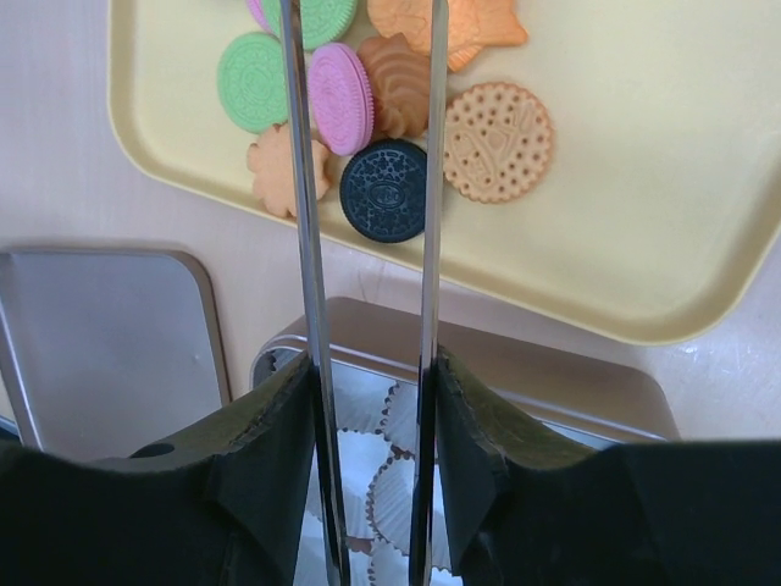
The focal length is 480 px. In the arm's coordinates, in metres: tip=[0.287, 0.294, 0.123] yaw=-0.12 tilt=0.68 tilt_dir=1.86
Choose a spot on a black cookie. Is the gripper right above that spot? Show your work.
Black cookie: pixel (386, 189)
Spot straight below the gripper: (442, 286)
Offset right in the picture ~ -0.022 m
Offset up in the picture ~ 0.048 m
Picture right, in the arm's axes = (cos(yaw), sin(yaw)) = (cos(-0.12), sin(-0.12)) = (0.993, -0.120)
Picture up, in the arm's axes = (-sin(yaw), cos(yaw)) = (0.120, 0.993)
Move = offset right * picture right + offset up * picture up = -0.022 * (0.993, -0.120) + 0.048 * (0.120, 0.993) = (-0.016, 0.050) m
Target = tip + move = (0.287, 0.294) + (-0.016, 0.050) = (0.271, 0.344) m
Distance to move = sqrt((-0.016)**2 + 0.050**2) = 0.052 m
Lined up (within 0.02 m)? 0.052 >= 0.02, so no
